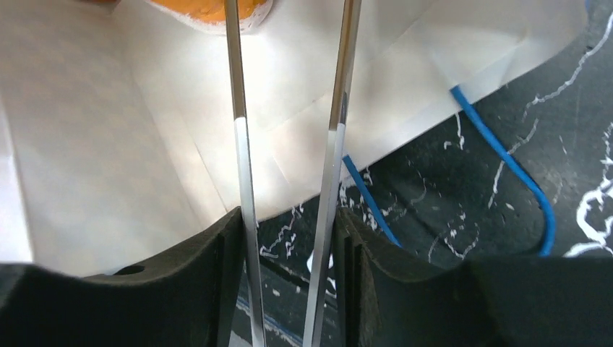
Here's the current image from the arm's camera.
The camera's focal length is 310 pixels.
finger-to-thin metal strip located at (322, 238) gap: 2.3 cm
